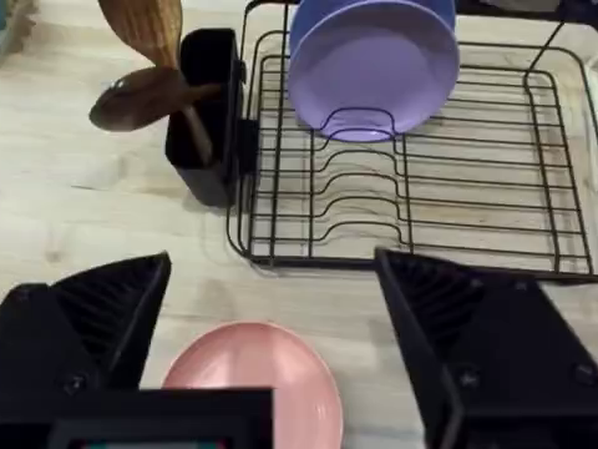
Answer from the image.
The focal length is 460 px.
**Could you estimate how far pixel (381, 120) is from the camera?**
The camera is 52.9 centimeters from pixel (381, 120).

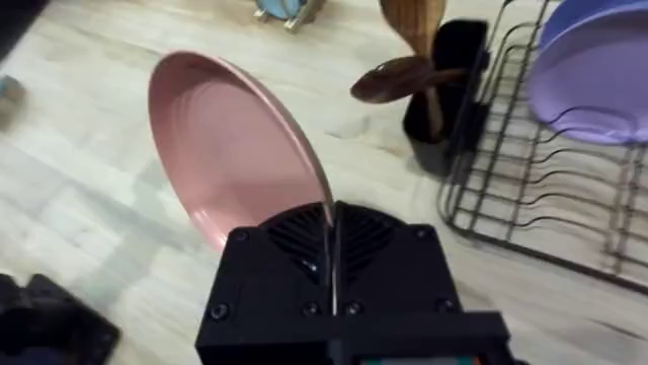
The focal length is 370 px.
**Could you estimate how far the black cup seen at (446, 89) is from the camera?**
The camera is 41.3 centimeters from the black cup seen at (446, 89).

